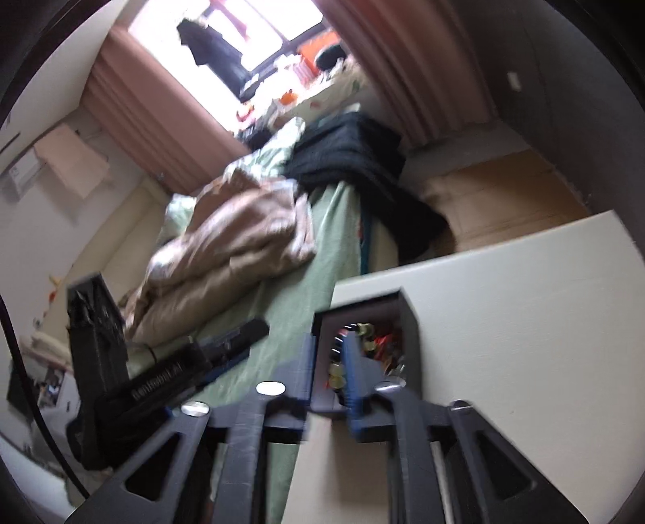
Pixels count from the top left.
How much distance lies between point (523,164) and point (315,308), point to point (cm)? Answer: ~115.1 centimetres
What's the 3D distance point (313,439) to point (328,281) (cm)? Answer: ~24.1 centimetres
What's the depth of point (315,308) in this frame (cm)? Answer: ~37.0 centimetres
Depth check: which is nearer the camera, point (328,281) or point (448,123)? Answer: point (328,281)
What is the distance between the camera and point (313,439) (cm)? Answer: ~22.8 centimetres
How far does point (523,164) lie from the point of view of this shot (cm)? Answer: ~77.8 centimetres
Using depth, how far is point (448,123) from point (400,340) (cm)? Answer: ~147.3 centimetres
